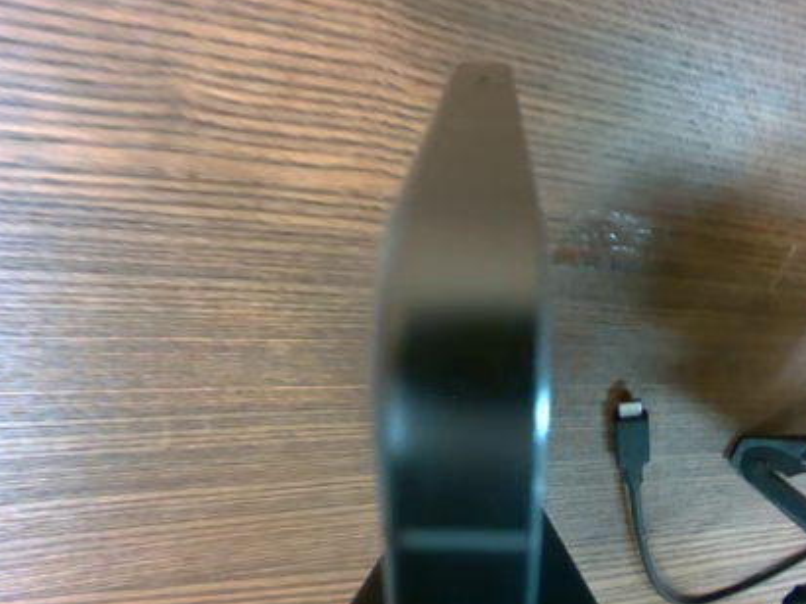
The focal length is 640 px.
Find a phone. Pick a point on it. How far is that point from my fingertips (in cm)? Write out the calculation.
Where the fingertips would meet: pixel (479, 538), depth ≈ 9.5 cm
Phone: pixel (467, 330), depth ≈ 5.0 cm
Forward = object depth - fingertip depth = 5.0 - 9.5 = -4.5 cm
Right of the fingertips ≈ 0.0 cm
Down from the fingertips ≈ -3.2 cm
Straight-line distance = √(forward² + right² + down²) = √((-4.5)² + 0.0² + (-3.2)²) = 5.5 cm
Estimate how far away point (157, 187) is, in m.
0.138
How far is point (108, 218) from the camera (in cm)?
13.8
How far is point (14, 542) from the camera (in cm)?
16.7
